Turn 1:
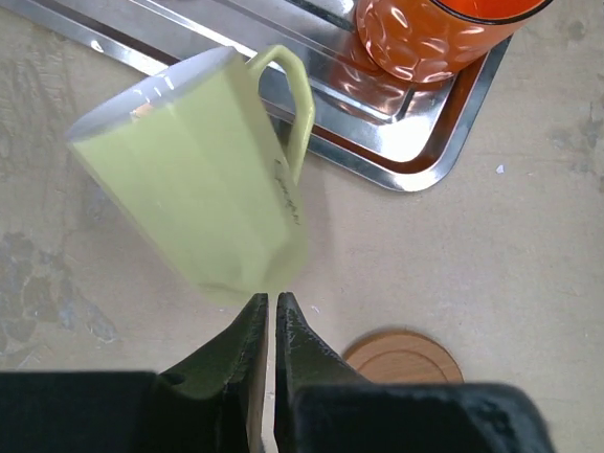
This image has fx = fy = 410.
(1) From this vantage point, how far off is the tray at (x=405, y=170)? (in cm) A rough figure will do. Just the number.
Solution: 26
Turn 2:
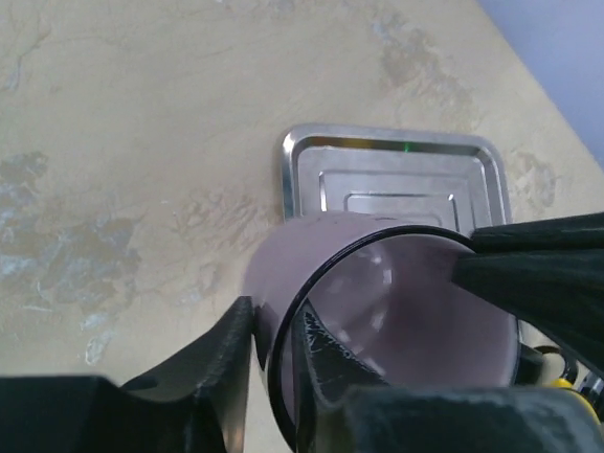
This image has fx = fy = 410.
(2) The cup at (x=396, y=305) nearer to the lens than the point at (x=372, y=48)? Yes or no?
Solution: Yes
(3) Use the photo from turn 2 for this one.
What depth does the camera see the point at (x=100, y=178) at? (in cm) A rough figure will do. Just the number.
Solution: 33
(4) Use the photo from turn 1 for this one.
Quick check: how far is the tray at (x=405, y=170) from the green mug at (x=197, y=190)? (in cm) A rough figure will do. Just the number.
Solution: 15
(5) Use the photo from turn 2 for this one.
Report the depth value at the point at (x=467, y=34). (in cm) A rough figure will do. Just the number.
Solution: 49
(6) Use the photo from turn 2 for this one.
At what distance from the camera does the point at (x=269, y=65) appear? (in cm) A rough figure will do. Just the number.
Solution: 40
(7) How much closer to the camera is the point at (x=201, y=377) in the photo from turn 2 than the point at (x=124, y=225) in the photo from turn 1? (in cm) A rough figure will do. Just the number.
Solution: 18
